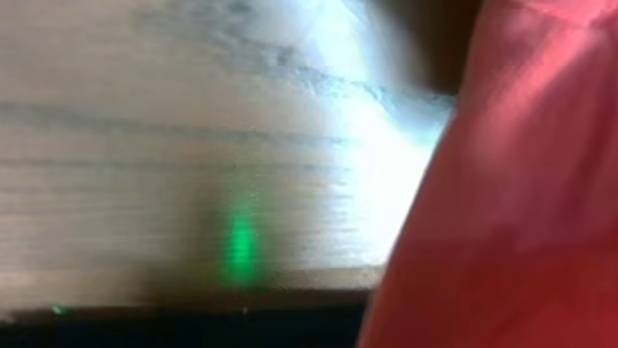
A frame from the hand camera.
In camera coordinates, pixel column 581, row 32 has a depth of 11.4 centimetres.
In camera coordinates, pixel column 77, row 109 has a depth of 14.6 centimetres.
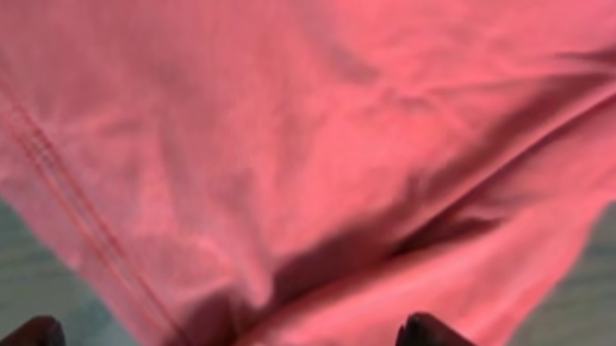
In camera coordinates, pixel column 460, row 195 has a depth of 23.4 centimetres.
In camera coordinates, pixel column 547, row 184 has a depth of 24.3 centimetres.
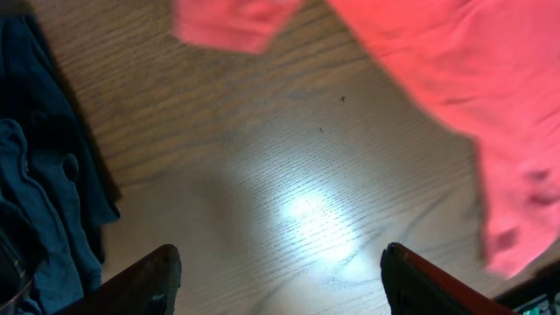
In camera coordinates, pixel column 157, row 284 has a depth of 8.1 centimetres.
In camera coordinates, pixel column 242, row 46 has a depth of 26.1 centimetres.
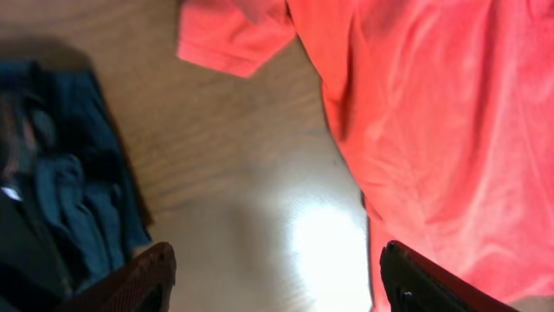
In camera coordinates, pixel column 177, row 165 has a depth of 30.1 centimetres.
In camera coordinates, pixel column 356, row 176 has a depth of 31.9 centimetres.
